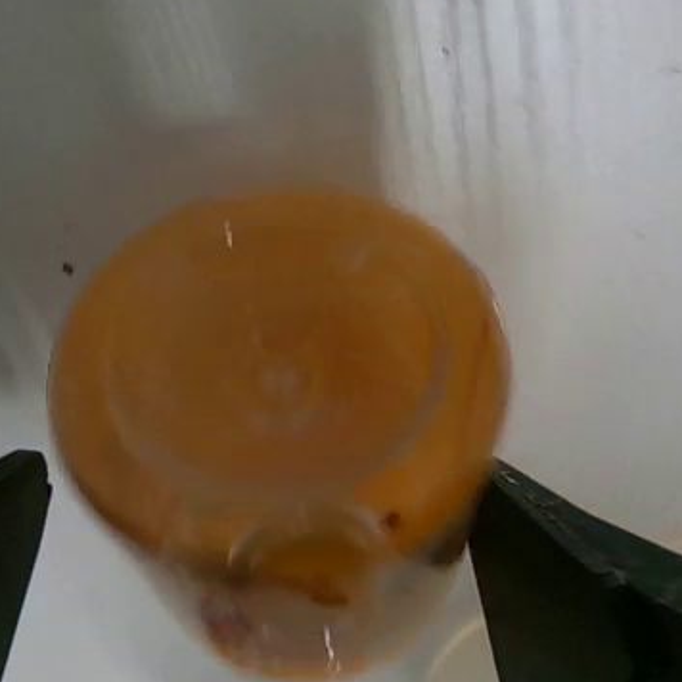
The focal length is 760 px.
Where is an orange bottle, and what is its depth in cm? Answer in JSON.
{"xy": [282, 364], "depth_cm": 13.0}
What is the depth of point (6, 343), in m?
0.155
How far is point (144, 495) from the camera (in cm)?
12.5
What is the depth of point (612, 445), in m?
0.195
